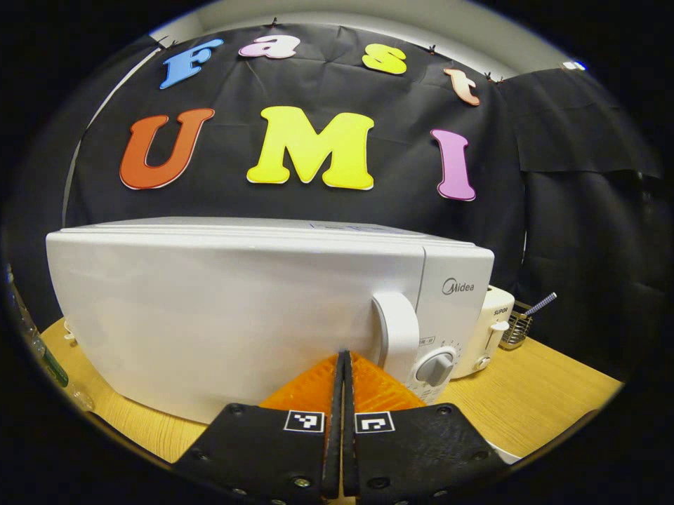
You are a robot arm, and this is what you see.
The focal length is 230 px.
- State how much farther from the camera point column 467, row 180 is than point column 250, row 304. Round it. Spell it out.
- Fifty centimetres
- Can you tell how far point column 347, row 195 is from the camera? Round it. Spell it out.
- Fifty-six centimetres
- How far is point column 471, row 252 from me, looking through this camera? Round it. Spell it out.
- Fourteen centimetres
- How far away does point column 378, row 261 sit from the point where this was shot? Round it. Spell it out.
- Twelve centimetres
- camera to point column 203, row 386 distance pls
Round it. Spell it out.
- Eleven centimetres
